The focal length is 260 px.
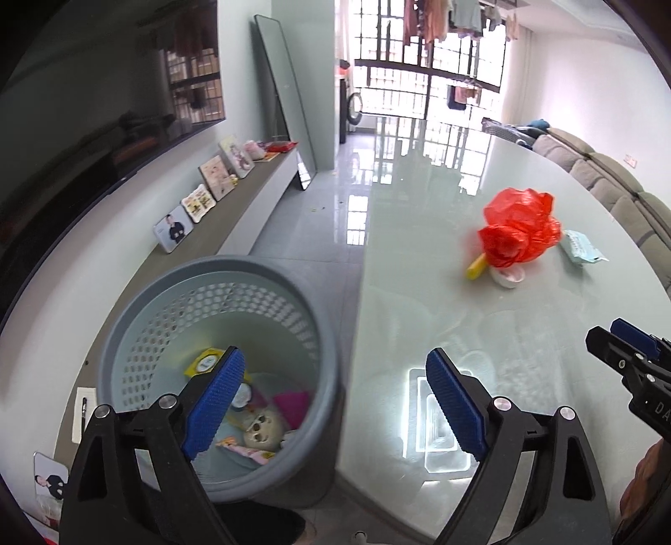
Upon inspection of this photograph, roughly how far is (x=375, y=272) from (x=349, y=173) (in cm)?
220.9

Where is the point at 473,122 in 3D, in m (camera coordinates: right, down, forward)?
(2.119, -2.405, 2.950)

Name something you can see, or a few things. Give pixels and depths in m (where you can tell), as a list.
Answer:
- grey sofa (608,176)
- pale blue packet (583,247)
- low shelf (252,189): 1.155 m
- tall mirror (285,105)
- grey perforated bin (126,319): 0.228 m
- glossy pale table (420,302): 0.215 m

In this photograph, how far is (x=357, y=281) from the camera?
127.5 cm

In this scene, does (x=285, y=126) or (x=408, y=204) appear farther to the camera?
(x=285, y=126)

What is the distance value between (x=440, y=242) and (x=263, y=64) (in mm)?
2104

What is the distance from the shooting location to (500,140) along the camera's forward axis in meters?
0.81

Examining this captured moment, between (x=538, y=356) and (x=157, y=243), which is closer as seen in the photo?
(x=538, y=356)

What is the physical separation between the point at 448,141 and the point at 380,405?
75.7 centimetres

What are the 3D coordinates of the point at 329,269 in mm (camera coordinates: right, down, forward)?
(-24, -51, 1336)

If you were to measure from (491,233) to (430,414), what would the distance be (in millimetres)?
159

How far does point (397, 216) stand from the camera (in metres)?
0.31

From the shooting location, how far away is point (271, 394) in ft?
1.29

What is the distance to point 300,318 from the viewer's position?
10.78 inches

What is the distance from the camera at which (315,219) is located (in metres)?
1.67

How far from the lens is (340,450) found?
5.22 inches

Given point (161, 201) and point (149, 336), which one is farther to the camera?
point (161, 201)

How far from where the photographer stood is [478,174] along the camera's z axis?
1.475 feet
